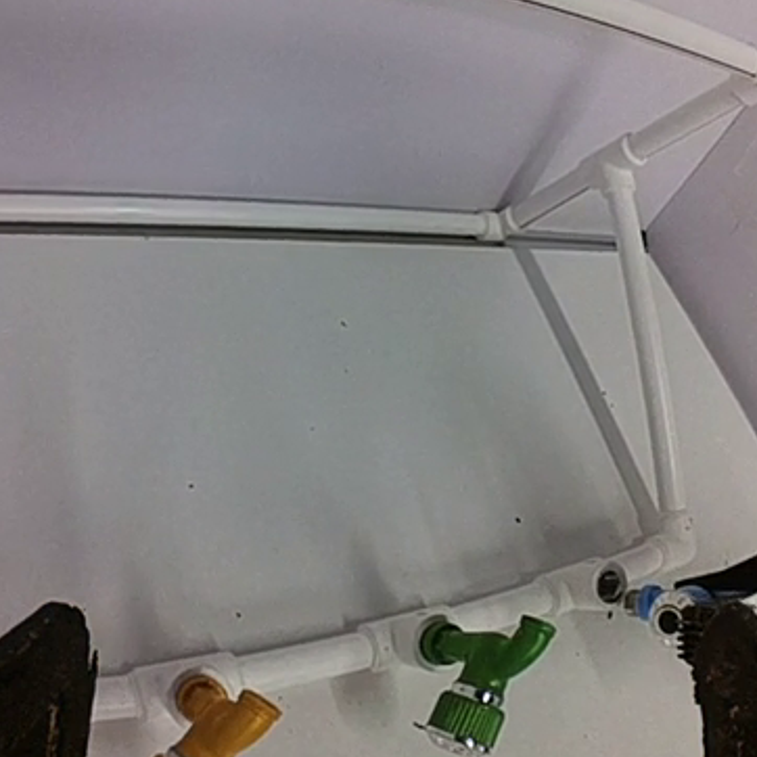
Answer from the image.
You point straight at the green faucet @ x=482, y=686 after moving 4.2 cm right and 24.8 cm down.
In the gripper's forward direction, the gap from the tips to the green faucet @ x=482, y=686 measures 14.9 cm.
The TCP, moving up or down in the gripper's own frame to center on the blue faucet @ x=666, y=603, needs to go 24.6 cm down.
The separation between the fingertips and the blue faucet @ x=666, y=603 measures 35.2 cm.
